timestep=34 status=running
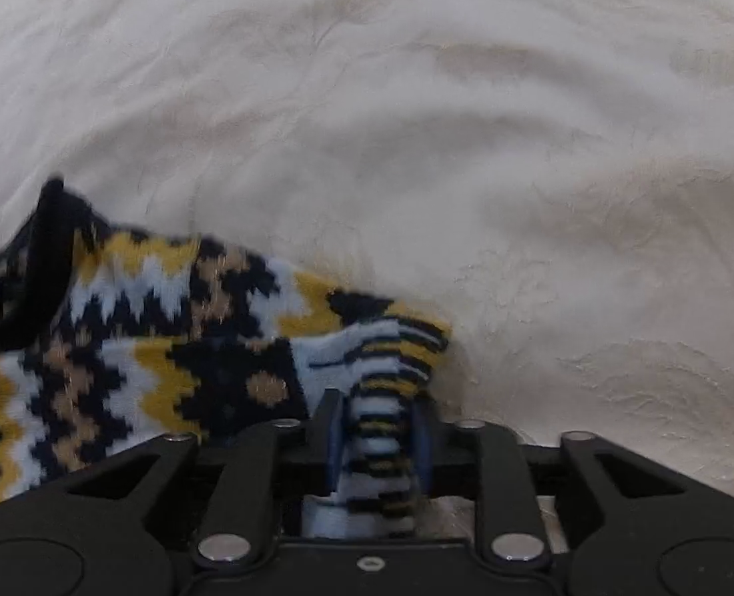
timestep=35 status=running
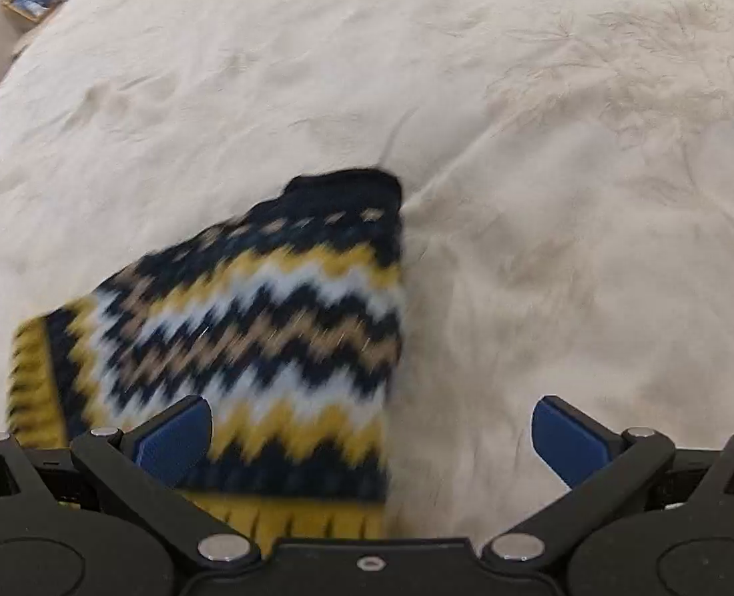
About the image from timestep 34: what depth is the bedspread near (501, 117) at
About 18.6 cm
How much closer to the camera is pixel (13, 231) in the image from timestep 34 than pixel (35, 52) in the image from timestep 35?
45.9 cm
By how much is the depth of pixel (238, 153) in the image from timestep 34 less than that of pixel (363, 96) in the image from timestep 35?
11.9 cm
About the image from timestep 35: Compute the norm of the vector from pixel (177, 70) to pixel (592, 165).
About 39.8 cm
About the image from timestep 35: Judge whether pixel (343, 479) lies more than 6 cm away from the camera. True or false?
True
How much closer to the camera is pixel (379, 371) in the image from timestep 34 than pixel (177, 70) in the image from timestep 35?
30.6 cm
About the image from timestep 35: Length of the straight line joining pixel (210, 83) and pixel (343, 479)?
About 37.7 cm
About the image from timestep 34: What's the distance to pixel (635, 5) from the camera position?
About 20.7 cm
